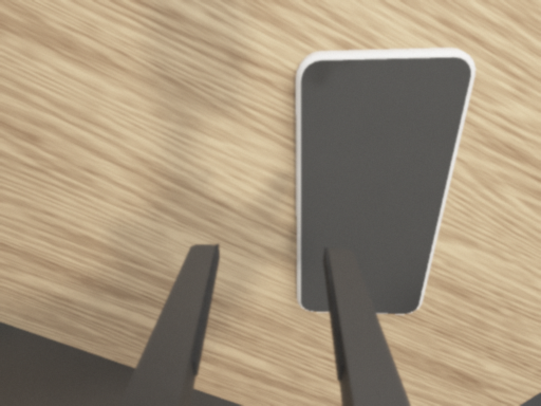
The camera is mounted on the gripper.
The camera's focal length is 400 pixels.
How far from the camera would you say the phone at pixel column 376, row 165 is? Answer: It's about 182 millimetres away.
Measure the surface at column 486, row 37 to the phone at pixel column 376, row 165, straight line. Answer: My estimate is 66 millimetres.
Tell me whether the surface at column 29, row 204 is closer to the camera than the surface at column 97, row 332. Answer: Yes.
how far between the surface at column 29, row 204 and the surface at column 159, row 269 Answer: Best guess: 79 millimetres.
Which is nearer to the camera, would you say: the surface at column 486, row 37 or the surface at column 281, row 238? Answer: The surface at column 486, row 37, it seems.
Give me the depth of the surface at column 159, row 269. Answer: I'd estimate 238 millimetres.
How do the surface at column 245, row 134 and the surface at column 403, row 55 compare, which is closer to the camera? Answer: The surface at column 403, row 55 is closer to the camera.
